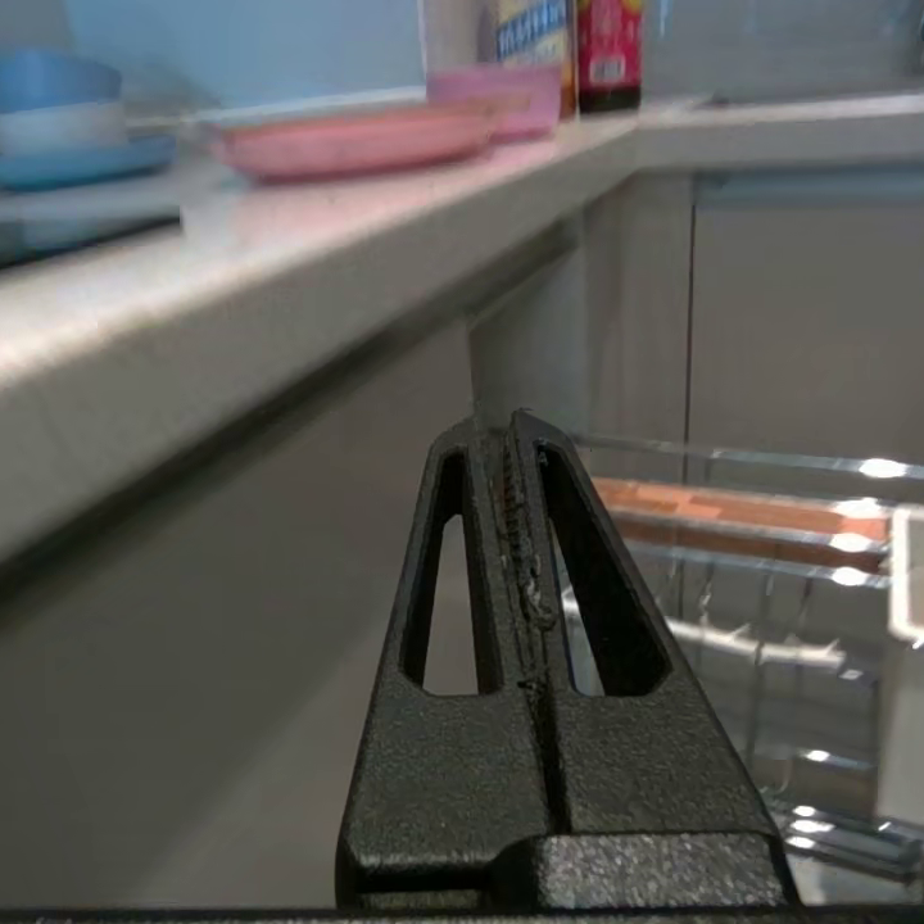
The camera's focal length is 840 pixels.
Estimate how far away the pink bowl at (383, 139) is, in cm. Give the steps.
Real span ~ 17.5 cm
Edge pixels: (220, 160), (494, 126)
Span in pixels = sqrt((494 - 220)**2 + (160 - 126)**2) = 276 px
Depth = focal length * real span / span in pixels = 840 * 17.5 / 276 = 53.3 cm
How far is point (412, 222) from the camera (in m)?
0.37
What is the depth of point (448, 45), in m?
0.79
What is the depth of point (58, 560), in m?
0.26
